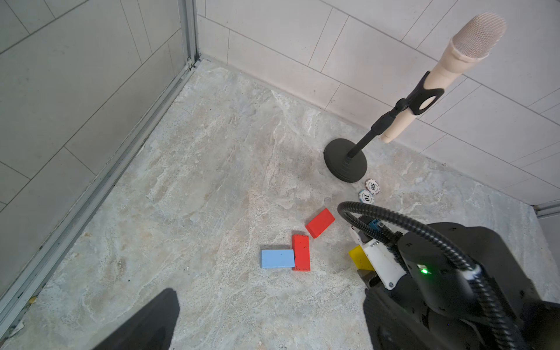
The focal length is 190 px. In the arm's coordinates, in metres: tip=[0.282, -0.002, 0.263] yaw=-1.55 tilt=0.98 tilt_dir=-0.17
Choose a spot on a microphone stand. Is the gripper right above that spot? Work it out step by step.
Microphone stand: at (345, 157)
Going straight down, the gripper lands at: (229, 293)
Offset right in the picture ≈ 0.243 m
Offset up in the picture ≈ 0.269 m
Picture right, in the arm's axes = (cos(yaw), sin(yaw)) = (cos(-1.55), sin(-1.55)) = (0.021, -1.000)
Picture up, in the arm's axes = (-sin(yaw), cos(yaw)) = (1.000, 0.021)
Move = offset right × picture right + offset up × picture up = 0.243 × (0.021, -1.000) + 0.269 × (1.000, 0.021) = (0.274, -0.237) m
Target = tip + move = (0.282, -0.002) + (0.274, -0.237) = (0.556, -0.239) m
Distance to move = √(0.274² + (-0.237)²) = 0.362 m
Lined up (within 0.02 m)? 0.362 ≥ 0.02, so no
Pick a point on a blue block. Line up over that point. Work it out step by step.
Blue block: at (278, 258)
Going straight down, the gripper lands at: (229, 293)
Offset right in the picture ≈ 0.076 m
Offset up in the picture ≈ 0.049 m
Picture right, in the arm's axes = (cos(yaw), sin(yaw)) = (cos(-1.55), sin(-1.55)) = (0.021, -1.000)
Picture up, in the arm's axes = (-sin(yaw), cos(yaw)) = (1.000, 0.021)
Move = offset right × picture right + offset up × picture up = 0.076 × (0.021, -1.000) + 0.049 × (1.000, 0.021) = (0.051, -0.075) m
Target = tip + move = (0.282, -0.002) + (0.051, -0.075) = (0.333, -0.077) m
Distance to move = √(0.051² + (-0.075)²) = 0.091 m
Lined up before moving (within 0.02 m)? 0.091 ≥ 0.02, so no
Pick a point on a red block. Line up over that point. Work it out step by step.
Red block: at (323, 219)
Going straight down, the gripper lands at: (229, 293)
Offset right in the picture ≈ 0.171 m
Offset up in the picture ≈ 0.121 m
Picture right, in the arm's axes = (cos(yaw), sin(yaw)) = (cos(-1.55), sin(-1.55)) = (0.021, -1.000)
Picture up, in the arm's axes = (-sin(yaw), cos(yaw)) = (1.000, 0.021)
Move = offset right × picture right + offset up × picture up = 0.171 × (0.021, -1.000) + 0.121 × (1.000, 0.021) = (0.125, -0.168) m
Target = tip + move = (0.282, -0.002) + (0.125, -0.168) = (0.407, -0.170) m
Distance to move = √(0.125² + (-0.168)²) = 0.209 m
Lined up before moving (within 0.02 m)? 0.209 ≥ 0.02, so no
